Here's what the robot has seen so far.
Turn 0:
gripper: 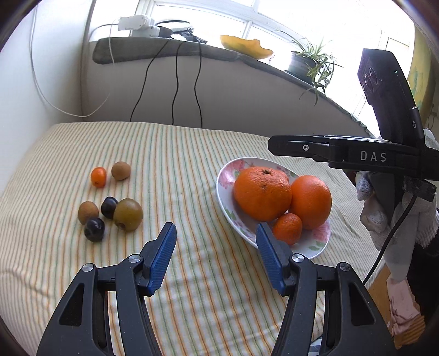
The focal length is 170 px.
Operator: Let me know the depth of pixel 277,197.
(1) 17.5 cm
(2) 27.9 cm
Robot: 1
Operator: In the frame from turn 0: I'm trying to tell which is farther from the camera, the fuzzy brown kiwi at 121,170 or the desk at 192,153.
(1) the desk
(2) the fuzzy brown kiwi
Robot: 1
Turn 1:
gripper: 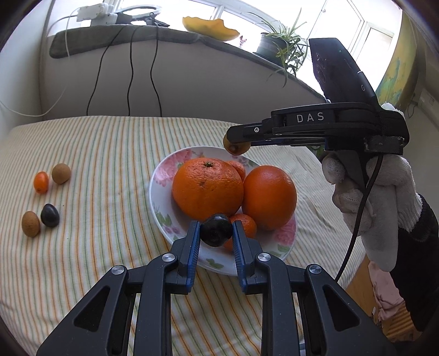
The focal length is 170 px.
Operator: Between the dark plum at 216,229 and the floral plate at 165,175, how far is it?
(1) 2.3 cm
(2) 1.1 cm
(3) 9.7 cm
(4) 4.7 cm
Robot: 3
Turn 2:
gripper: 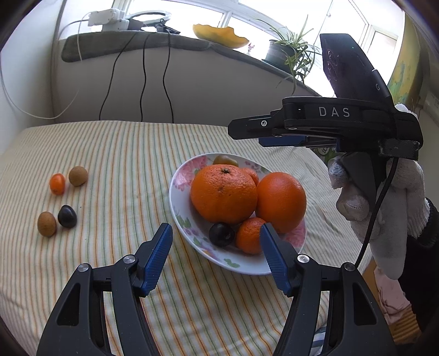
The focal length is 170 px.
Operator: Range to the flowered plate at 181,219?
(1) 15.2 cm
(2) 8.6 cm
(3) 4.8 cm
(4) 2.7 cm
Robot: 1
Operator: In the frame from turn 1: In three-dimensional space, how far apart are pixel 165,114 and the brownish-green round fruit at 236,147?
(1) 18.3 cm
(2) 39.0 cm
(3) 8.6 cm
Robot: 2
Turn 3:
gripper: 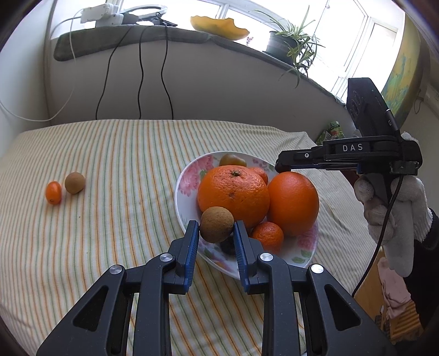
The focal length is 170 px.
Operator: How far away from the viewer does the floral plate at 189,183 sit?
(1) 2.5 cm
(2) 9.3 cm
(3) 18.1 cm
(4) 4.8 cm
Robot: 3
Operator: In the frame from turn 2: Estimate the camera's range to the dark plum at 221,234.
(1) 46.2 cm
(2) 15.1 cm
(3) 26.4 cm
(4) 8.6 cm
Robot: 2
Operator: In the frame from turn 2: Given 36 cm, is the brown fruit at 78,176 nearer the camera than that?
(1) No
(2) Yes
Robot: 2
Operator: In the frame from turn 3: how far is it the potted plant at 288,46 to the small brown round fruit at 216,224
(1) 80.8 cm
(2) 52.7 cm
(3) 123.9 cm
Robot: 2
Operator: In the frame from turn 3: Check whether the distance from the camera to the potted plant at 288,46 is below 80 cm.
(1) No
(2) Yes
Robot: 2
